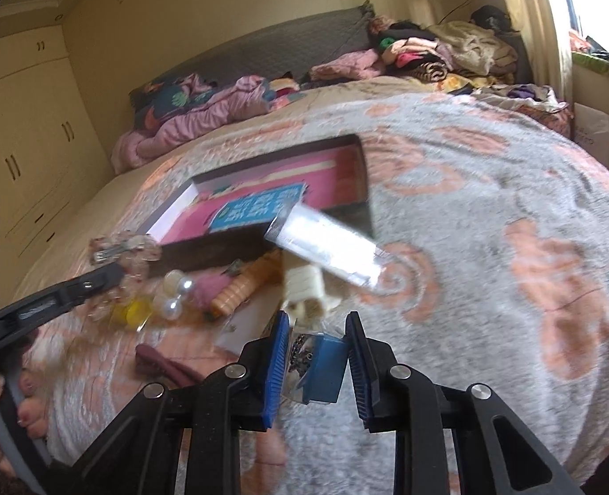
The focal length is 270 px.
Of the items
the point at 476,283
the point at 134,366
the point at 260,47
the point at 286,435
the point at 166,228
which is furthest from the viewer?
the point at 260,47

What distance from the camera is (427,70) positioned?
1.177 meters

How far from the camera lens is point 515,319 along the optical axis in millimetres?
128

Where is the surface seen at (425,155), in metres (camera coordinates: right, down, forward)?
(0.165, -0.128, 0.331)

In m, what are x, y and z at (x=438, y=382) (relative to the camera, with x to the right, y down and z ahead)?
(0.073, 0.075, 0.123)

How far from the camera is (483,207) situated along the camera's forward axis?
21.5cm

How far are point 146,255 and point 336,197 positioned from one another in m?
0.207

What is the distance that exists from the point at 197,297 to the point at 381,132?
42.5cm

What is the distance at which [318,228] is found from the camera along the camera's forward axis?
0.191 metres

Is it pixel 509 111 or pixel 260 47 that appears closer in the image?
pixel 509 111

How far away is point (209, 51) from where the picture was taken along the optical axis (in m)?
1.681

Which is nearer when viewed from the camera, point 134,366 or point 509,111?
point 134,366

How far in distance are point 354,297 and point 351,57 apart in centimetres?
172.3

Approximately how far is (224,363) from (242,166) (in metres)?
0.337

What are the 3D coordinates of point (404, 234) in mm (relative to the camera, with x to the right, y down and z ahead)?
(84, -11, 218)

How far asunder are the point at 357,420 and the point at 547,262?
18.5 centimetres

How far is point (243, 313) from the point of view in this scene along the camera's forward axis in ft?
0.668

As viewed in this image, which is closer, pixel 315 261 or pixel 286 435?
pixel 286 435

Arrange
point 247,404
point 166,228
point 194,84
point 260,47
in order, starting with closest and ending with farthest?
point 247,404
point 166,228
point 194,84
point 260,47

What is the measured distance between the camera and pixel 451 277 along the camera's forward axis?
0.172 meters

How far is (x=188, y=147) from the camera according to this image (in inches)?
45.17

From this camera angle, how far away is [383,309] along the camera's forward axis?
174 mm

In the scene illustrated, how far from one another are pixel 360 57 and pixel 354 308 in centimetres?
172.7
